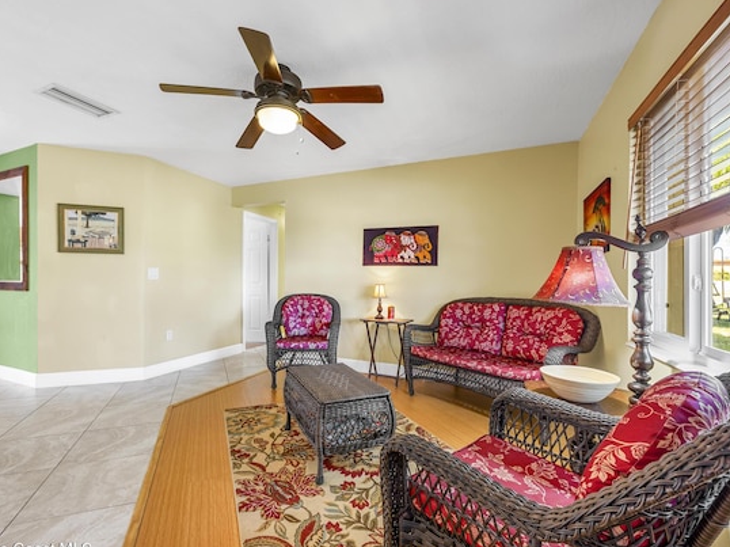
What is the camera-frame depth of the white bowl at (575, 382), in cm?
147.1
